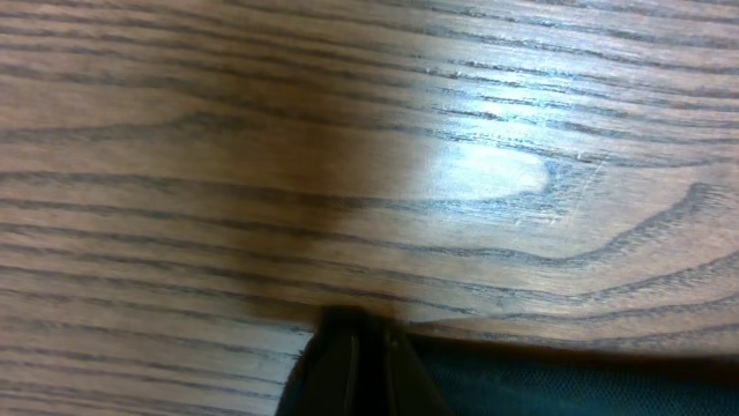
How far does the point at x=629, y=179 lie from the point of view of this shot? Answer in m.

0.092 meters

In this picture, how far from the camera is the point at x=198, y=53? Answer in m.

0.087 meters

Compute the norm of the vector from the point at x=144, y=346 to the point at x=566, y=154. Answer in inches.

4.8 inches

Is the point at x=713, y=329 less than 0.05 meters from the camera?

no

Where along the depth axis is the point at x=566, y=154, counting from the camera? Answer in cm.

9.0 centimeters

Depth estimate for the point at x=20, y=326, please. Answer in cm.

10.2 centimeters

